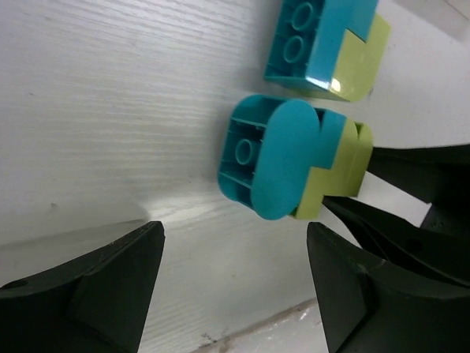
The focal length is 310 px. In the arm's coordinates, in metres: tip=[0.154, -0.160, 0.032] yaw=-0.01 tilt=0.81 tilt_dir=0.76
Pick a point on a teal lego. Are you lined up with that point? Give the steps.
Teal lego: pixel (279, 137)
Going straight down, the gripper lands at: (206, 206)
Offset right in the picture: about 0.025 m
Offset up in the picture: about 0.040 m
Picture right, in the arm's axes = (cos(yaw), sin(yaw)) = (cos(-0.01), sin(-0.01)) = (1.000, -0.010)
Picture up, in the arm's axes = (-sin(yaw), cos(yaw)) = (0.010, 1.000)
Move = offset right * picture right + offset up * picture up = 0.025 * (1.000, -0.010) + 0.040 * (0.010, 1.000) = (0.025, 0.040) m
New position = tip + move = (0.154, -0.160) + (0.025, 0.040) = (0.179, -0.120) m
Length of the move = sqrt(0.025^2 + 0.040^2) = 0.047 m
Lined up (within 0.02 m)? 0.047 >= 0.02, so no
